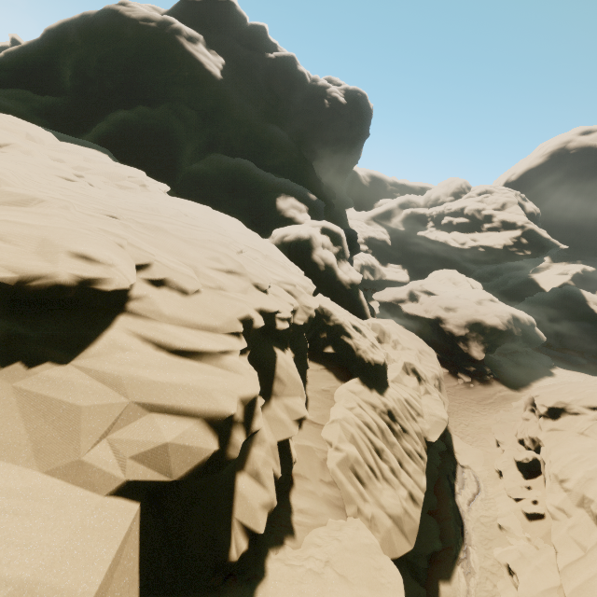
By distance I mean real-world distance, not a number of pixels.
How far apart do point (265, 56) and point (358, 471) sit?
5409 centimetres

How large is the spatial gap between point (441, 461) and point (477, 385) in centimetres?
1229

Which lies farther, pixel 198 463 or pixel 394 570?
pixel 394 570

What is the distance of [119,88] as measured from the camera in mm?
30859

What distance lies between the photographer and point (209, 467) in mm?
5484

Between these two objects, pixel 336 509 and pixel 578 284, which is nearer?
pixel 336 509

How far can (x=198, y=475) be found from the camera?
532 cm

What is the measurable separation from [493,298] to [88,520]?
4100 centimetres

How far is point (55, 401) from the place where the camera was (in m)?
4.63

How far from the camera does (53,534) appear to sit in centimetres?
357

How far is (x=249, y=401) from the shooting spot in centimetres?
663

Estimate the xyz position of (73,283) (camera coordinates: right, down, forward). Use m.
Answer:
(-4.29, -0.29, 5.68)

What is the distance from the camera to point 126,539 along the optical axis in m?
4.03

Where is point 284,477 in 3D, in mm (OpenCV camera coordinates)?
(-423, 5232, 8742)

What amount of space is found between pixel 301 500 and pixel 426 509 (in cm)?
907

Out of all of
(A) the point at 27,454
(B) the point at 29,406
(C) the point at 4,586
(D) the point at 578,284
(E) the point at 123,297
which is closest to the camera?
(C) the point at 4,586

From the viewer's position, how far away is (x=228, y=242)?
11.4m

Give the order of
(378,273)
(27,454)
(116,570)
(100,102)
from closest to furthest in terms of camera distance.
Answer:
(116,570), (27,454), (100,102), (378,273)

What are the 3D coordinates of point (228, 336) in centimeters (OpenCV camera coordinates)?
(-180, 97, 762)

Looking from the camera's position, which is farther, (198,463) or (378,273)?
(378,273)

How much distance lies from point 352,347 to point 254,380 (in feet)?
33.0

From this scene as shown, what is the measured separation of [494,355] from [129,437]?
3807 cm

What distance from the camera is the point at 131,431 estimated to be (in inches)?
191
